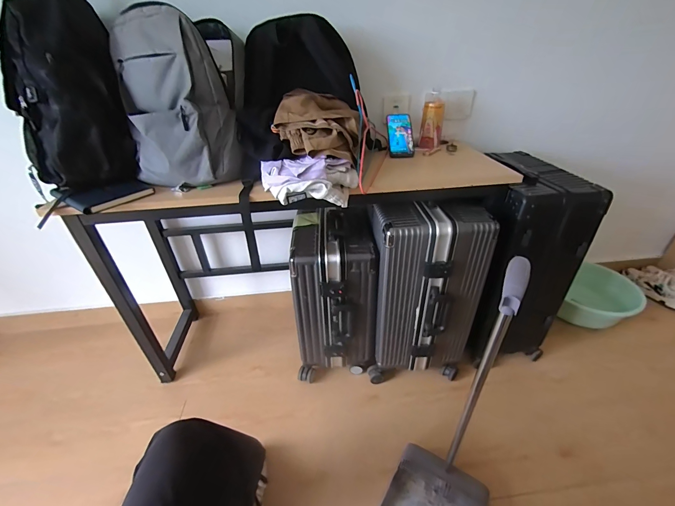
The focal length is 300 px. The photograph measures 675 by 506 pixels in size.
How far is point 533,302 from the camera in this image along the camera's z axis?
920mm

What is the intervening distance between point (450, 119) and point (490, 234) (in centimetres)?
47.6

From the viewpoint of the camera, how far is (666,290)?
57.12 inches

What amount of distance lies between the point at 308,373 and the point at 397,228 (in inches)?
25.41

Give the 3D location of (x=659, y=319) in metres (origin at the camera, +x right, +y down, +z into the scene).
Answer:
(1.471, 0.304, 1.379)

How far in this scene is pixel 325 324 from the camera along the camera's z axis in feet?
3.119

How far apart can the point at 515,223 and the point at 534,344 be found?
1.932ft

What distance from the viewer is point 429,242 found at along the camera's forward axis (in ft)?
2.531

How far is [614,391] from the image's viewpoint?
1.091m

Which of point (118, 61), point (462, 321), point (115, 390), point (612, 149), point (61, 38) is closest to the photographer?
point (61, 38)

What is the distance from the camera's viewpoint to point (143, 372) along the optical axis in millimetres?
1125

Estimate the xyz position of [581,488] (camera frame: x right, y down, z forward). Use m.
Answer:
(0.661, 0.638, 0.817)

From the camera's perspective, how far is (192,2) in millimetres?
991

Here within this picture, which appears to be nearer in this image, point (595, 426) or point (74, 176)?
point (74, 176)

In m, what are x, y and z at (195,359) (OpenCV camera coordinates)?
(-0.556, 0.416, 1.183)

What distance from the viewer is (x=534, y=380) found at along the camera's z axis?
1.125m

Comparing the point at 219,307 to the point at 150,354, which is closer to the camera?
the point at 150,354

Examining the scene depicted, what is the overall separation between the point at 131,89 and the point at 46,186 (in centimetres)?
31.1

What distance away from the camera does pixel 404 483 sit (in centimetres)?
84.0

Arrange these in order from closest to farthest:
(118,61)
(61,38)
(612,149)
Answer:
(61,38)
(118,61)
(612,149)

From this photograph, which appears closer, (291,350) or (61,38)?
(61,38)

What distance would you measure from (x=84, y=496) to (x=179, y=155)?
0.960 metres

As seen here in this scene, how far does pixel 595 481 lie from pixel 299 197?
112.6 centimetres
